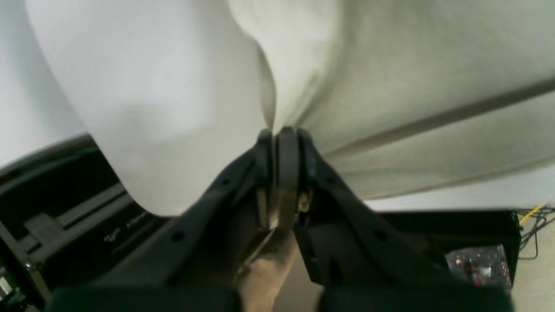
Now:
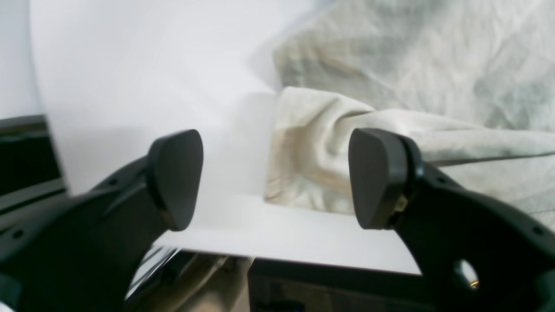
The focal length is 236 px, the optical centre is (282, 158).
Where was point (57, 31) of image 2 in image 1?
[73, 73]
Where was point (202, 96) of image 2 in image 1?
[178, 98]
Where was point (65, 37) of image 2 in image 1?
[80, 76]
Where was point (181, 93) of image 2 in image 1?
[164, 99]
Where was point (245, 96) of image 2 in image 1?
[207, 90]
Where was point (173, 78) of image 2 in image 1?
[154, 89]
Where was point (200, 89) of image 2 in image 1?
[175, 93]
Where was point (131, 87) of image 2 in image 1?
[132, 103]
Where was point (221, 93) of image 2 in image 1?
[190, 92]
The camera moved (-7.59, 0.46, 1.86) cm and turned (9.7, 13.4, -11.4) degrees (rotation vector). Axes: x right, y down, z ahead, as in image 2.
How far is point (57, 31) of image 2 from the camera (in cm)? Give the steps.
Same point in image 1: (73, 73)
Lens distortion: too large to triangulate
Depth: about 20.0 cm
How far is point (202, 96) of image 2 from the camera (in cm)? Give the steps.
Same point in image 1: (178, 98)
Lens distortion: small
With the camera's turn undone = (178, 98) rotated by (-9.7, -13.4, 11.4) degrees = (121, 107)
Disparity in x = 121 - 202 = -81 px
Pixels from centre = 121 - 282 = -161 px
Depth = (focal length * move right - pixels from centre * move ahead) / disparity = (236 * (-7.59) - (-161) * 1.86) / (-81) = (-1791.24 - (-299.46)) / (-81) = -1491.78 / (-81) = 18.4 cm
